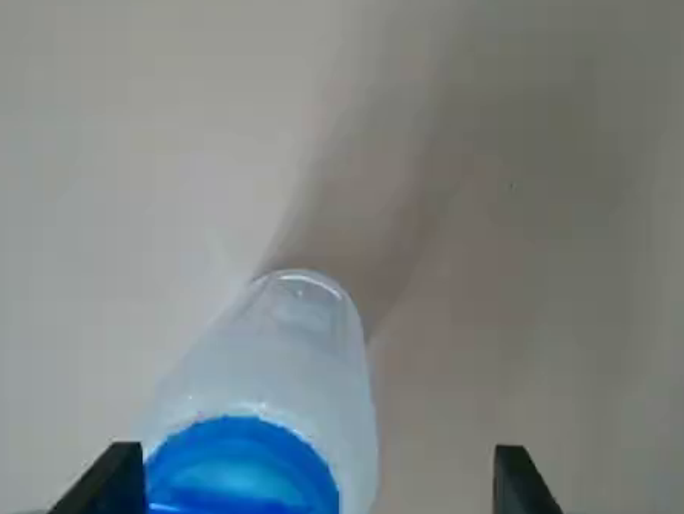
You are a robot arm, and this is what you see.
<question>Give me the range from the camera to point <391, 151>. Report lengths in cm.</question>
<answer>38.9 centimetres</answer>
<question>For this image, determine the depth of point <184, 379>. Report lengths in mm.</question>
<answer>209 millimetres</answer>
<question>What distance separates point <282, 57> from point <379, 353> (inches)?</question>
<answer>8.0 inches</answer>
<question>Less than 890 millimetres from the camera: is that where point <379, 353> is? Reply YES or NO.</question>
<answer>YES</answer>
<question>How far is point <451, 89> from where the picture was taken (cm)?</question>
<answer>38.6 centimetres</answer>
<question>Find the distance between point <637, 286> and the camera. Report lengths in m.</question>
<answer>0.400 metres</answer>
